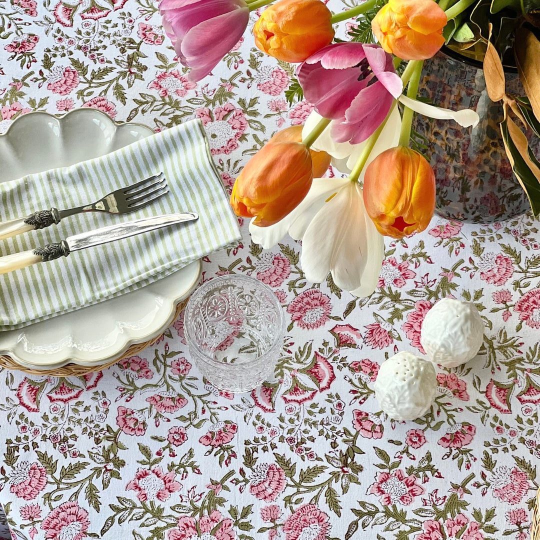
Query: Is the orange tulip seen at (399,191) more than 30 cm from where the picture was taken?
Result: yes
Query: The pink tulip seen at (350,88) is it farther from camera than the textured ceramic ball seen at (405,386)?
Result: no
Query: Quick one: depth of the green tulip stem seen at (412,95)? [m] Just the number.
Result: 0.616
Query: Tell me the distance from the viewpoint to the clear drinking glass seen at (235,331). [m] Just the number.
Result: 0.925
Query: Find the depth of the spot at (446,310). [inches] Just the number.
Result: 33.2
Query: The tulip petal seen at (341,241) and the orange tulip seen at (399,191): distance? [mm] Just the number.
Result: 64
